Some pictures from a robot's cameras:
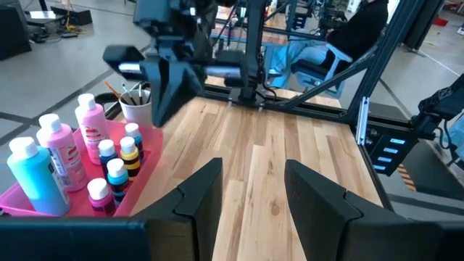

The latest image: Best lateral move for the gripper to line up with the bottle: left.
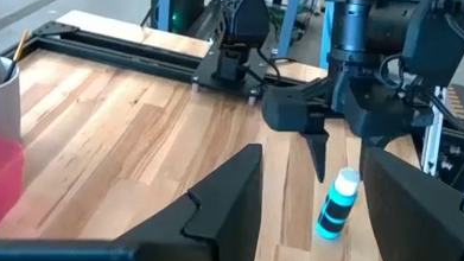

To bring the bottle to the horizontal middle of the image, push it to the left.
